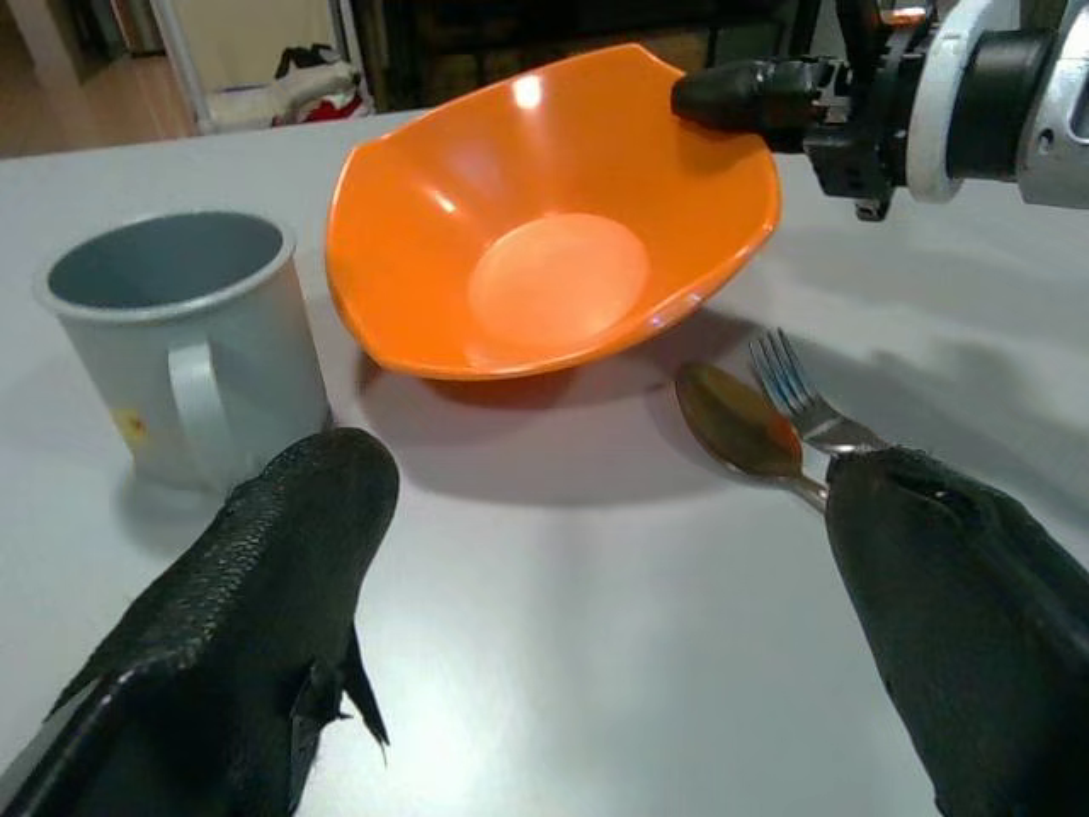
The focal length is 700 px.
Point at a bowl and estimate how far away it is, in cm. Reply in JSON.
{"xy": [541, 222], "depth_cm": 37.0}
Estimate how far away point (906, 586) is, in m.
0.078
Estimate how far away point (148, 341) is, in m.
0.212
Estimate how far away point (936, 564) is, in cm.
7.4
